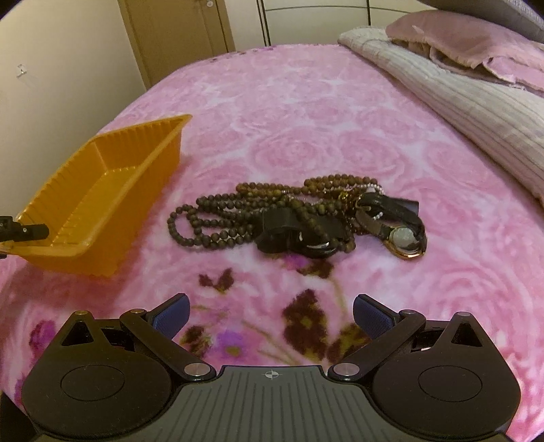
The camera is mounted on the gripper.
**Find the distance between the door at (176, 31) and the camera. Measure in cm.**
146.6 cm

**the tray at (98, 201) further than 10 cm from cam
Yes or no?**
yes

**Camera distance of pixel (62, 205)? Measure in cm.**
26.9 cm

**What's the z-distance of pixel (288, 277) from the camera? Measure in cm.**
18.8 cm

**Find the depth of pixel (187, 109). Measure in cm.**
51.4 cm

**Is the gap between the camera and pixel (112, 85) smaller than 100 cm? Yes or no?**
no

